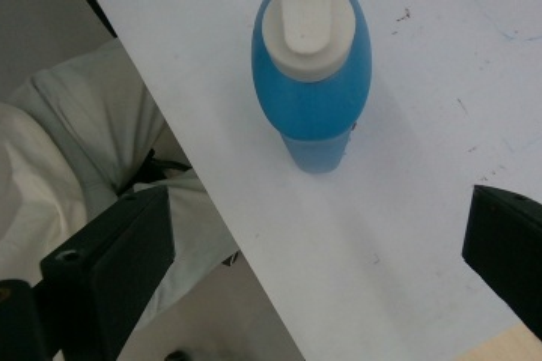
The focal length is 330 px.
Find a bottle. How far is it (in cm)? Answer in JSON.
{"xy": [310, 35], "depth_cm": 10.7}
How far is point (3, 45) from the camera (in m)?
1.033
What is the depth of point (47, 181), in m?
0.385
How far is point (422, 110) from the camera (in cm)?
29.0
